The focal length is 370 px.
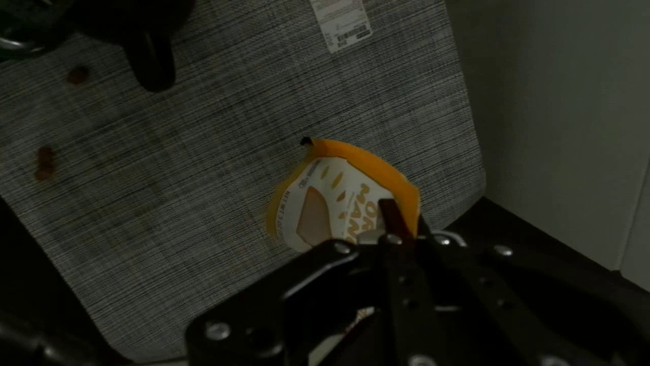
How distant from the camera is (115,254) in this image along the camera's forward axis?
377 mm

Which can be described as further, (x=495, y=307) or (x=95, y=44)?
(x=95, y=44)

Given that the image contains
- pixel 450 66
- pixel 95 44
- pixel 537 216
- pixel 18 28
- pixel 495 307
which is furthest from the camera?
pixel 537 216

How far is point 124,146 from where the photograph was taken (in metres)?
0.347

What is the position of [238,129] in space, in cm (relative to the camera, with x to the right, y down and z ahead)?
(-8.7, -5.4, 36.2)

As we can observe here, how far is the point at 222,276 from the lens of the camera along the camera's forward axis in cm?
40.7

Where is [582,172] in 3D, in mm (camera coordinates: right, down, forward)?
(242, -12, 354)

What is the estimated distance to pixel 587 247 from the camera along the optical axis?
1.196 ft

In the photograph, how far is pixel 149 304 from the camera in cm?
40.0

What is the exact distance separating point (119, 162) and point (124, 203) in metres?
0.041

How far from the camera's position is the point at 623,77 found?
0.303 meters

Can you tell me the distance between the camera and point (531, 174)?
41.3 cm

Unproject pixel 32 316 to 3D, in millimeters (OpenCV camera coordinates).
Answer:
(-300, 134, 379)

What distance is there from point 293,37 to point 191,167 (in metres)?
0.158

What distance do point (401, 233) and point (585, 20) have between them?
0.314 meters

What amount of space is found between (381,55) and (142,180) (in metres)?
0.263

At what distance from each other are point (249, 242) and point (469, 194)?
26.1 cm

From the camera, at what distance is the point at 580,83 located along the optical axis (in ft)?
1.105

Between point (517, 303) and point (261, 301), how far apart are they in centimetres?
6.3

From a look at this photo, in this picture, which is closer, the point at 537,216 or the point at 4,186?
the point at 4,186

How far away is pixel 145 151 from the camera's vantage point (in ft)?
1.155

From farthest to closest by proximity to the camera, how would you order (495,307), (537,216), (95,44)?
(537,216), (95,44), (495,307)
